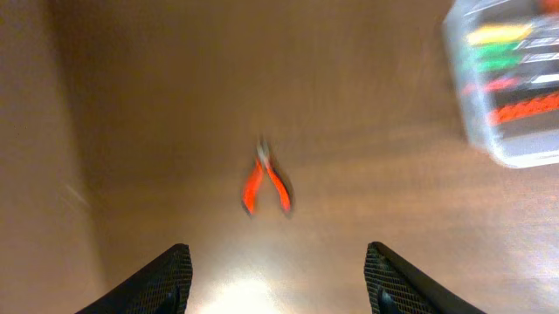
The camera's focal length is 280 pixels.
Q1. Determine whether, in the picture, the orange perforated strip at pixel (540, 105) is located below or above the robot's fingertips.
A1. Above

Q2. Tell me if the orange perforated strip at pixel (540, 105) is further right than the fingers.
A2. Yes

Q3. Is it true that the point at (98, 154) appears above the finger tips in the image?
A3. Yes

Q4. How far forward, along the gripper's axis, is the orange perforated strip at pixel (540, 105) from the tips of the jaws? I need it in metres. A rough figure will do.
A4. About 0.24 metres

